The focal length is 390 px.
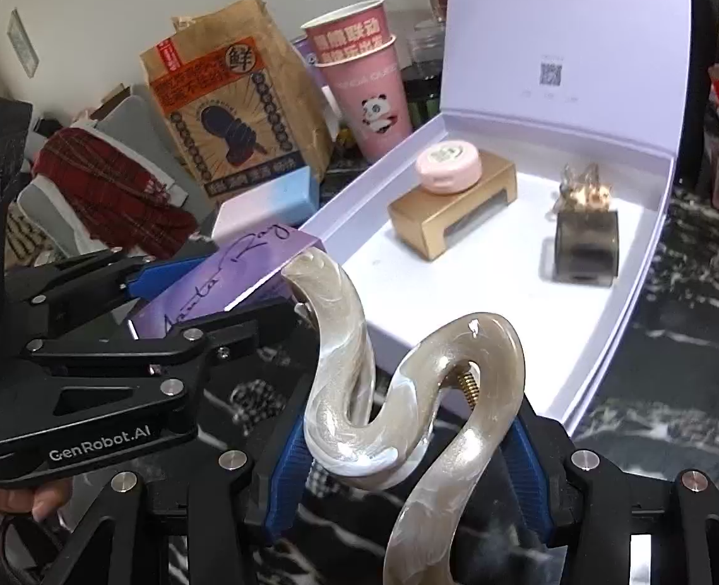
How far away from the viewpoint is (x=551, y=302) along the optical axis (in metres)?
0.234

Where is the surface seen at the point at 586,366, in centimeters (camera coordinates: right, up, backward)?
(13.2, -4.5, -19.7)

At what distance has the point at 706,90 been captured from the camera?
6.90 inches

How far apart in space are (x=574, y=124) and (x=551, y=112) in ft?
0.073

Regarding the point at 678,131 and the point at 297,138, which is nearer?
the point at 678,131

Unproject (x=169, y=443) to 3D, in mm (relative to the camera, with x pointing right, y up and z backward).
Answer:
(-57, -44, -99)

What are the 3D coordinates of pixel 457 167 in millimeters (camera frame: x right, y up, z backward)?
(69, 91, -264)

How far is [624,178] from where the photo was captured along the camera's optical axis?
246 mm

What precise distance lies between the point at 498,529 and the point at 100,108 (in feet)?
4.417

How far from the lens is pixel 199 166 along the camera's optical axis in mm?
431

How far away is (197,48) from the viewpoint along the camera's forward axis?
1.049 ft

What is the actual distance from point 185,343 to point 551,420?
0.111 meters

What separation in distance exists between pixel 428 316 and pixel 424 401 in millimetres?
168

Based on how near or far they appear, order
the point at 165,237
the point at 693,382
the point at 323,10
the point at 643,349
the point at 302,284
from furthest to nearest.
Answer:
the point at 165,237, the point at 323,10, the point at 643,349, the point at 693,382, the point at 302,284

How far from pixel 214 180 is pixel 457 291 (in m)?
0.333

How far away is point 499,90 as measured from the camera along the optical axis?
29.0 centimetres

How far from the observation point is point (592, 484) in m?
0.061

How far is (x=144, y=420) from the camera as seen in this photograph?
3.62 inches

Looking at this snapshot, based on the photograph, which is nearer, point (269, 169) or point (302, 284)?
point (302, 284)

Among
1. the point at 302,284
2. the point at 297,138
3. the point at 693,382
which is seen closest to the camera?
the point at 302,284

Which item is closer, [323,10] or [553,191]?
[553,191]

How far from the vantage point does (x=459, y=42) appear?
29.8 centimetres

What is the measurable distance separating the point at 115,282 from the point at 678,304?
0.329m
